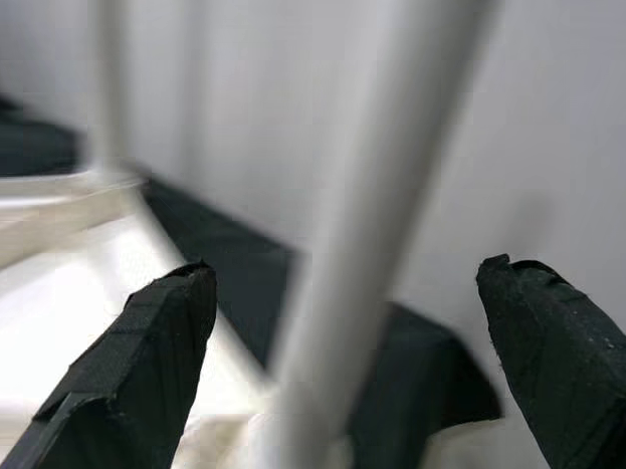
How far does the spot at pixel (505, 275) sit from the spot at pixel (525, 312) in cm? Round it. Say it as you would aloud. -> One centimetre
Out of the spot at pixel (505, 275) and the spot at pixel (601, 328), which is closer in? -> The spot at pixel (601, 328)
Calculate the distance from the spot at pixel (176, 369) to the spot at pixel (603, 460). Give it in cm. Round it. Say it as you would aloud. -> Seven centimetres
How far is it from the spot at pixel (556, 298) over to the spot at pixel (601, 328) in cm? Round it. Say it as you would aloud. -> One centimetre
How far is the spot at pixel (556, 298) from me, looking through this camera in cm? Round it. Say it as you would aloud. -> Eight centimetres
